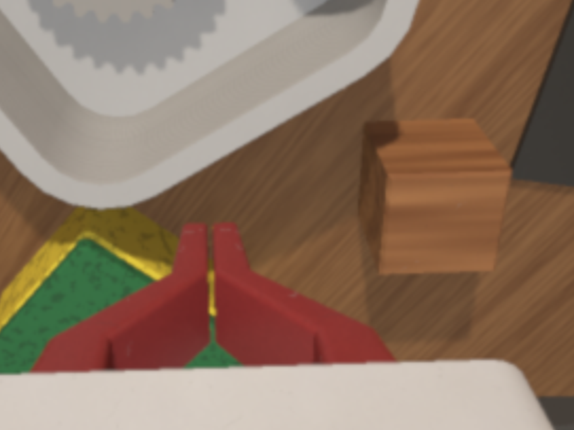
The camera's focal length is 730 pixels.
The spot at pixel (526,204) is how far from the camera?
The spot at pixel (526,204) has a depth from the camera of 259 millimetres.
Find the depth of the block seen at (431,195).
The camera depth at the block seen at (431,195) is 211 millimetres.
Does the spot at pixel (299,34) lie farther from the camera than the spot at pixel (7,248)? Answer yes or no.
no
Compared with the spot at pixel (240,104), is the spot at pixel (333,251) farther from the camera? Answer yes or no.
yes
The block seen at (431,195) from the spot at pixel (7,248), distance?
The spot at pixel (7,248) lies at a distance from the block seen at (431,195) of about 143 millimetres.
